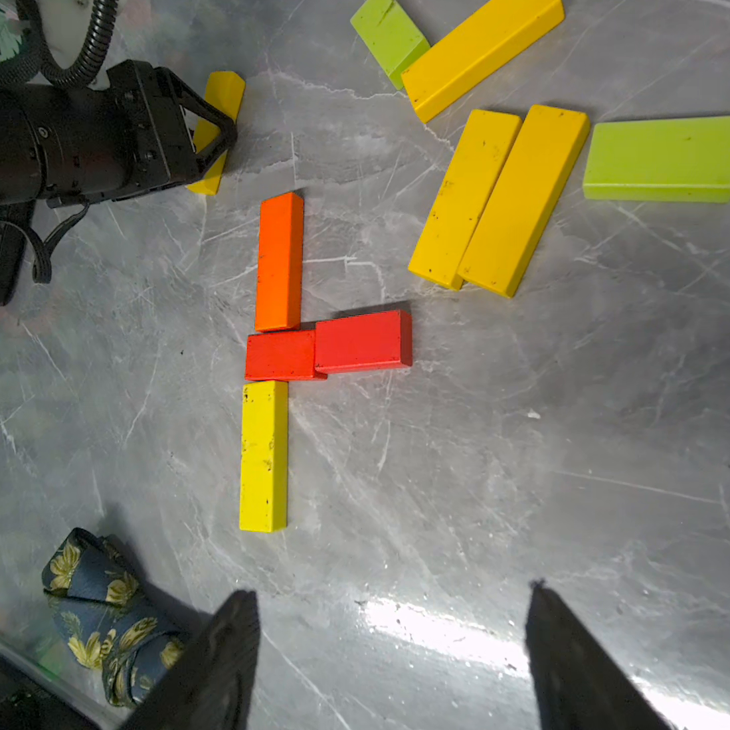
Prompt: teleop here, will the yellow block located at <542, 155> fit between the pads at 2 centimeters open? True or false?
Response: false

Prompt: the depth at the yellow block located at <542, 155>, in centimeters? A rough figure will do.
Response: 22

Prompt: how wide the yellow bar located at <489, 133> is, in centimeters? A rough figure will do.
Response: 3

